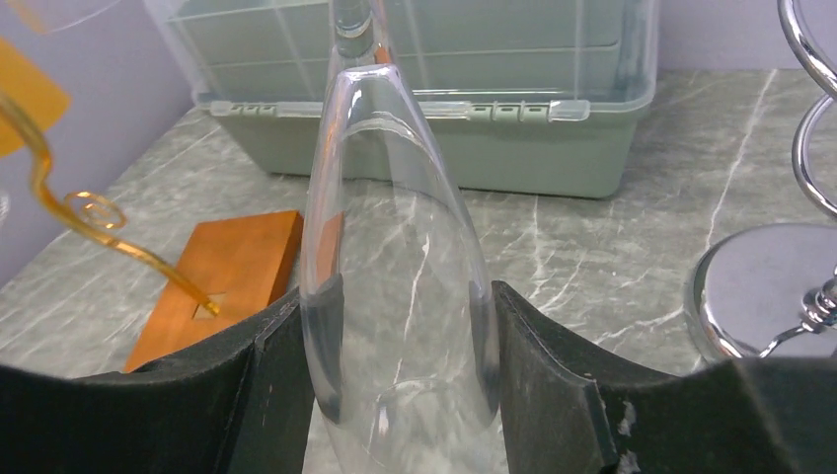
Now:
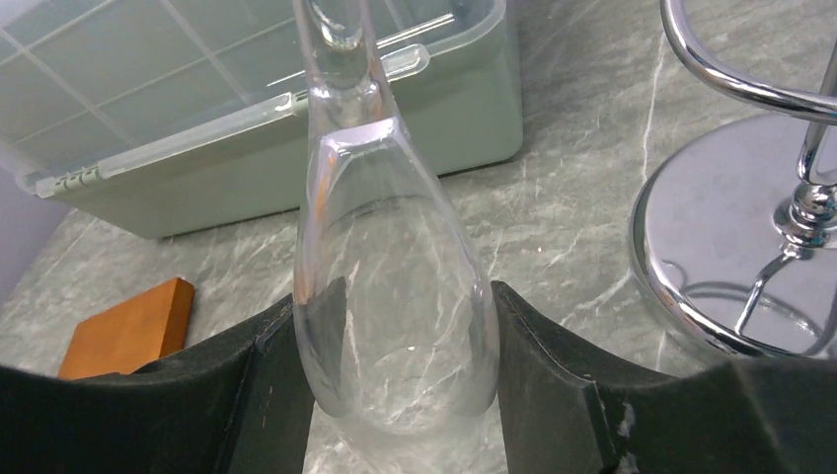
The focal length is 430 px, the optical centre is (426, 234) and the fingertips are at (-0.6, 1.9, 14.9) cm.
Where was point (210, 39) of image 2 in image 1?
[426, 44]
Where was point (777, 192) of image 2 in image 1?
[809, 282]
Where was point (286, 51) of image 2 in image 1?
[475, 71]
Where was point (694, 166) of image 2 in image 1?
[752, 246]
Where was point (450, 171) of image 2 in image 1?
[551, 193]
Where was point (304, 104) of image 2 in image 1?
[480, 114]
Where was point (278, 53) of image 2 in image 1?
[469, 70]
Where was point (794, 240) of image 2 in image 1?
[814, 316]
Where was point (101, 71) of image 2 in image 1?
[325, 38]
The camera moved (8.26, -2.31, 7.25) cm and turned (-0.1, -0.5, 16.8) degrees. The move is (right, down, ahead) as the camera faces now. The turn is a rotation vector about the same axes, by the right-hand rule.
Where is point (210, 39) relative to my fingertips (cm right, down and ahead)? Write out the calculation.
In image 1: (426, 44)
Lens distortion: small
With the camera's turn undone = (426, 44) rotated by (0.1, 0.5, -16.8) degrees = (375, 51)
Shift in x = 375 - 210 = 165 px
Pixels from centre = 375 - 426 = -51 px
Depth = (focal length * move right - pixels from centre * move ahead) / shift = (430 * 8.26 - (-51) * 7.25) / 165 = (3551.8 - (-369.75)) / 165 = 3921.55 / 165 = 23.8 cm
Right of the camera: about -12.1 cm
Down from the camera: about -10.9 cm
From the fingertips = (right, down, depth) - fingertips = (-12.1, -10.9, 23.8) - (-0.6, 1.9, 14.9) = (-11.5, -12.8, 8.9) cm
If I closed now, would that point be between the fingertips? no
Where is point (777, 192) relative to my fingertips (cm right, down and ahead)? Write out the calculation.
In image 1: (809, 282)
Lens distortion: small
With the camera's turn undone = (809, 282) rotated by (0.1, 0.5, -16.8) degrees = (813, 167)
Shift in x = 813 - 777 = 36 px
Pixels from centre = 813 - 426 = 387 px
Depth = (focal length * move right - pixels from centre * move ahead) / shift = (430 * 8.26 - 387 * 7.25) / 36 = (3551.8 - 2805.75) / 36 = 746.05 / 36 = 20.7 cm
Right of the camera: about 17.2 cm
Down from the camera: about -2.1 cm
From the fingertips = (right, down, depth) - fingertips = (17.2, -2.1, 20.7) - (-0.6, 1.9, 14.9) = (17.8, -4.0, 5.8) cm
If I closed now, would that point be between the fingertips? no
